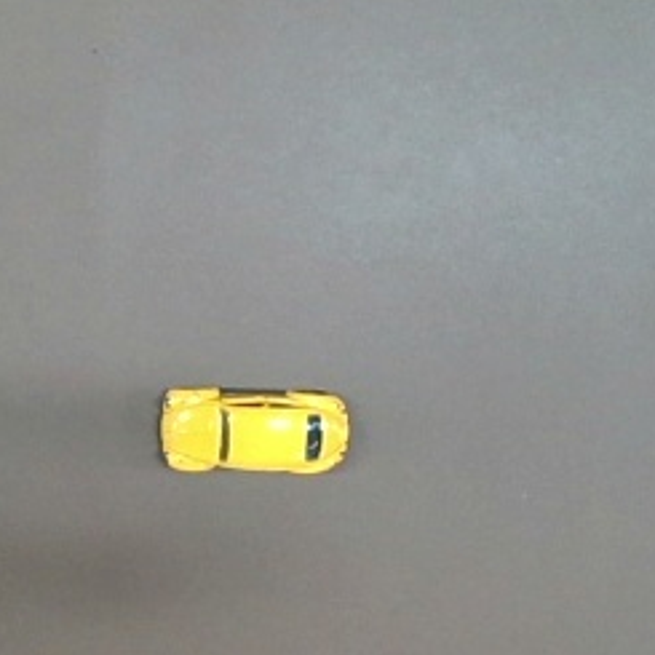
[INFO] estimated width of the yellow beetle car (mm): 43
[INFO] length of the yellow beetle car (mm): 104
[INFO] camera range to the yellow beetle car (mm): 569
